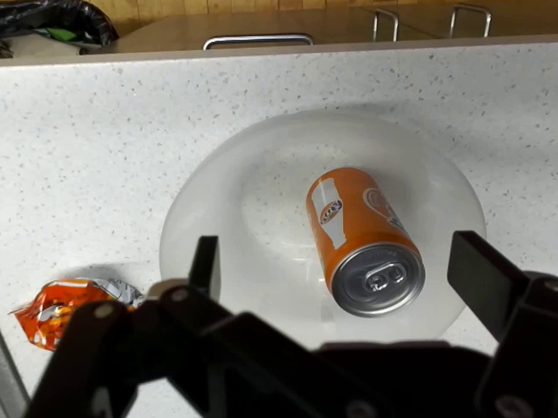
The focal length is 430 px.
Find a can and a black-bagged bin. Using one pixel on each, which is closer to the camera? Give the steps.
Can: pixel (353, 213), depth ≈ 26.2 cm
Black-bagged bin: pixel (86, 20), depth ≈ 64.4 cm
Comparison: 26.2 < 64.4
Answer: can
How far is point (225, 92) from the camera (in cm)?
30.0
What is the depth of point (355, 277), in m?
0.24
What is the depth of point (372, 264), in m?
0.24
